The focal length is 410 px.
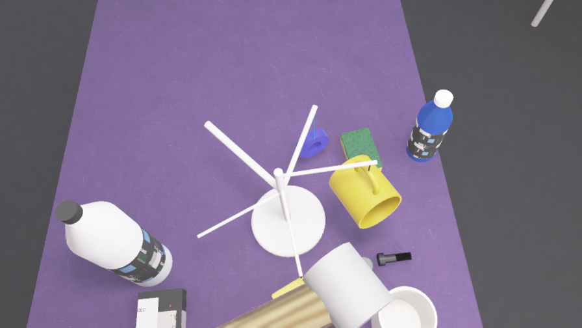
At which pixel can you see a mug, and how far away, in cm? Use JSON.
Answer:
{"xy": [364, 192], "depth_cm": 63.3}

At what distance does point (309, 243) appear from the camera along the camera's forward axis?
0.816 meters

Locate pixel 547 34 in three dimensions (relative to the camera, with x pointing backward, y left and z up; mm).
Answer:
(-1844, -1151, 581)

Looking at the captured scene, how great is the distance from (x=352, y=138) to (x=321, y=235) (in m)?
0.225

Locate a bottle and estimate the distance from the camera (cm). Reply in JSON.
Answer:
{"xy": [114, 242], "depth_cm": 61.1}

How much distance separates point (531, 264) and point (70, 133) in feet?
4.821

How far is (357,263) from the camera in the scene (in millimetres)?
423

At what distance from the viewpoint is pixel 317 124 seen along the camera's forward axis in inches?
37.66

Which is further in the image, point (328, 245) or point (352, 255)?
point (328, 245)

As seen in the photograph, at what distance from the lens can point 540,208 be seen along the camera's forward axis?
4.873 ft

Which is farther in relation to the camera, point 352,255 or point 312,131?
point 312,131

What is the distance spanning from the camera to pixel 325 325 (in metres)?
0.432

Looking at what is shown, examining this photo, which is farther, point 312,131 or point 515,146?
point 515,146

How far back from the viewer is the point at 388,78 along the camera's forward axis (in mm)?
1003

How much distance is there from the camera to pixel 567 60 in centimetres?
177.2

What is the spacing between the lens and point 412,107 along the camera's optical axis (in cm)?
96.1

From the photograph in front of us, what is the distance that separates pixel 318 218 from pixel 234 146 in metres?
0.240

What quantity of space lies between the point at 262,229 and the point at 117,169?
1.214ft

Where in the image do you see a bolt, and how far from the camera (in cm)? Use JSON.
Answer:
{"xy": [392, 258], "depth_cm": 78.7}

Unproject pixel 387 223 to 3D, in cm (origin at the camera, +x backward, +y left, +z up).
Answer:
(-83.9, -19.7, -12.1)
